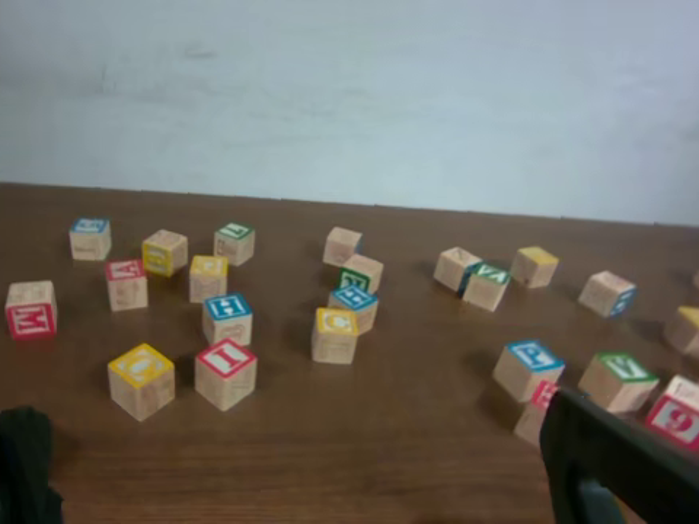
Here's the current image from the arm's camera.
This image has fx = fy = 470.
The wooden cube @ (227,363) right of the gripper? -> No
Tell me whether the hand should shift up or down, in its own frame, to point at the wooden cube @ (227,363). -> Down
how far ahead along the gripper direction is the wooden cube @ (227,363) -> Approx. 0.180 metres
